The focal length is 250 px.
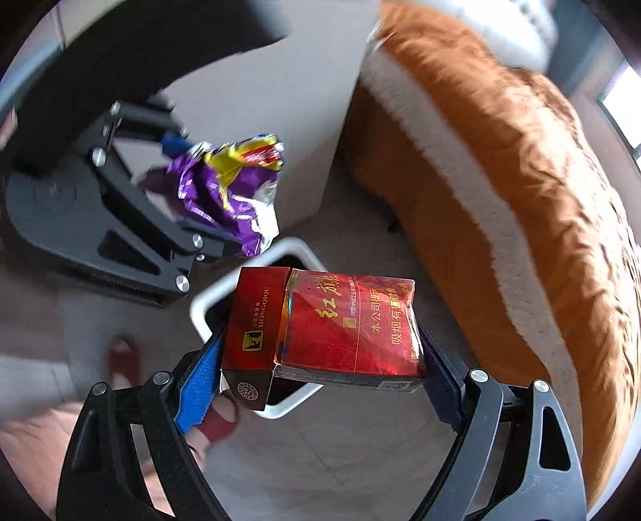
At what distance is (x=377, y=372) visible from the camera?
0.280 feet

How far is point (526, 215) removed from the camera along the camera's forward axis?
0.280m

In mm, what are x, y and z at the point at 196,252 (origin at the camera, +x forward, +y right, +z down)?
(108, -59, -5)

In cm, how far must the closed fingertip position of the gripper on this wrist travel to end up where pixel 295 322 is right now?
3.7

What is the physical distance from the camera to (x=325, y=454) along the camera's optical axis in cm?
51.3

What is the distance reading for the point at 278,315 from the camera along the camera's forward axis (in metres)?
0.099

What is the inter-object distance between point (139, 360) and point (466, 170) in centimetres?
88.4

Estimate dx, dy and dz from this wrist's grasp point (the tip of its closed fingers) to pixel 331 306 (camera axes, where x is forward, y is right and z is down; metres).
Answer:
(-0.028, 0.004, -0.019)

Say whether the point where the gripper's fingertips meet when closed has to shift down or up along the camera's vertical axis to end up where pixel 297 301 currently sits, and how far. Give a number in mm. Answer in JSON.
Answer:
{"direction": "up", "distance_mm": 21}

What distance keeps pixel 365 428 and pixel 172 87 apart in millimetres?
777

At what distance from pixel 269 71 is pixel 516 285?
47.8cm

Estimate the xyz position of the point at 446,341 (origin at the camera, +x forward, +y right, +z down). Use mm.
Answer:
(661, 387, 240)

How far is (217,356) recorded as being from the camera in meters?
0.091

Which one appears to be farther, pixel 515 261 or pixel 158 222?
pixel 515 261

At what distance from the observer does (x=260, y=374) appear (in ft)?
0.287

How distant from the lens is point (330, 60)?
0.228m

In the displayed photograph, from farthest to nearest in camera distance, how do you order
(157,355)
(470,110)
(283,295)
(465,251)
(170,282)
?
(157,355)
(465,251)
(470,110)
(283,295)
(170,282)

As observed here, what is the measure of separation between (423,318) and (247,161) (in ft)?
2.230

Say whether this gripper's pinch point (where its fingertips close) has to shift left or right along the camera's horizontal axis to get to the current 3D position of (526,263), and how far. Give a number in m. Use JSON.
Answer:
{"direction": "right", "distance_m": 0.334}

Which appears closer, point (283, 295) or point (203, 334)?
point (283, 295)

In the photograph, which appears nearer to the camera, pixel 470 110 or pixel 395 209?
pixel 470 110

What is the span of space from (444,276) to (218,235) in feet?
1.763

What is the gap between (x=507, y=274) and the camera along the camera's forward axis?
1.103 feet

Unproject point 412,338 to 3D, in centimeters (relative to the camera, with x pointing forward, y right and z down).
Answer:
(9.4, 3.8, 3.1)

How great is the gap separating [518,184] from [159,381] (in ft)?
1.487

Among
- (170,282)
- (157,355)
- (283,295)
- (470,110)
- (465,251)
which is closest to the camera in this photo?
(170,282)

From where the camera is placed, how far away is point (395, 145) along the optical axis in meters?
0.457
